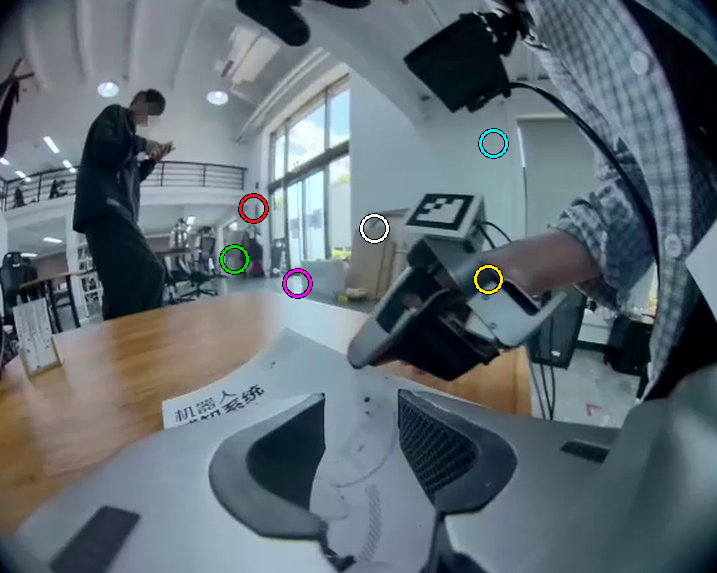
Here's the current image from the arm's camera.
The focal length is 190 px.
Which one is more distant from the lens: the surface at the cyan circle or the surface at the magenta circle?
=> the surface at the magenta circle
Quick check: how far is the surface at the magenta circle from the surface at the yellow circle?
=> 13.4 ft
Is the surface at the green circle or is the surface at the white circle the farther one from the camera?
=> the surface at the green circle
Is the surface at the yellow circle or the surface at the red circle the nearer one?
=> the surface at the yellow circle
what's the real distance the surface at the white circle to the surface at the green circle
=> 15.2 ft
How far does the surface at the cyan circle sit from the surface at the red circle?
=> 18.2 ft
